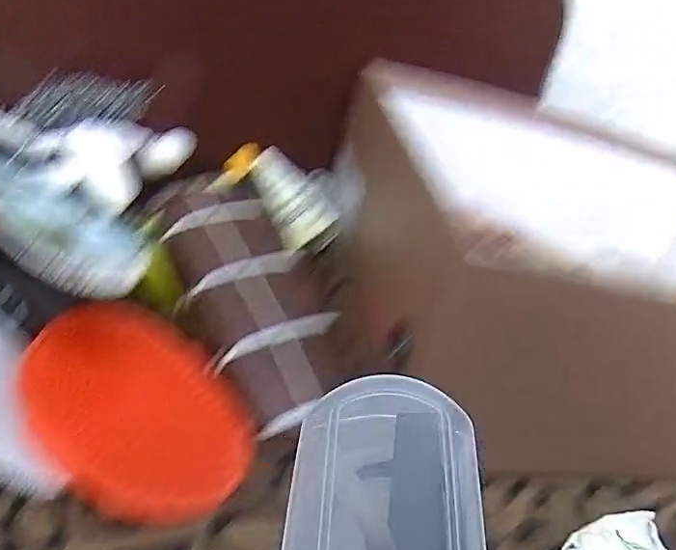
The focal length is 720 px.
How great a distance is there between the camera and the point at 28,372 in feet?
0.95

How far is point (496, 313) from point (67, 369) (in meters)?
0.18

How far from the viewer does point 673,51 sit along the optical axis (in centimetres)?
55.9

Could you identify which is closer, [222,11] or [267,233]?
[267,233]

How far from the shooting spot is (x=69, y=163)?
1.151 feet

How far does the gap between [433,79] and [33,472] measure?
14.36 inches

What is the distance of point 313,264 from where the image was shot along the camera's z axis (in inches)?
17.53

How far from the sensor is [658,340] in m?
0.29

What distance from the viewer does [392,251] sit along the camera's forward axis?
1.155 feet

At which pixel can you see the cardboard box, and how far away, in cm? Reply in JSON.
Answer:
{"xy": [597, 313], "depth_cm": 27.4}

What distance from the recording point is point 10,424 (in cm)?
27.0

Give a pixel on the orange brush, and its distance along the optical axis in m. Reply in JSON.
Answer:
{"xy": [132, 409], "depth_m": 0.298}

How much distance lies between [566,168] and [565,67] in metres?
0.09

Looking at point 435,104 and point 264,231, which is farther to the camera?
point 435,104

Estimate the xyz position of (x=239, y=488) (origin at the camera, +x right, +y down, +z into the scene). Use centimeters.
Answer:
(-4.3, 9.0, 29.6)

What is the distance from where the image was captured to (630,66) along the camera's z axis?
0.56m

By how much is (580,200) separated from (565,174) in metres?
0.03

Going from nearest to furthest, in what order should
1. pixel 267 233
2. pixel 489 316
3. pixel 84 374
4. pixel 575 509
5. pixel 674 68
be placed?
pixel 489 316 < pixel 84 374 < pixel 575 509 < pixel 267 233 < pixel 674 68

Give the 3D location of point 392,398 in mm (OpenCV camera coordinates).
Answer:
(12, 27, 157)
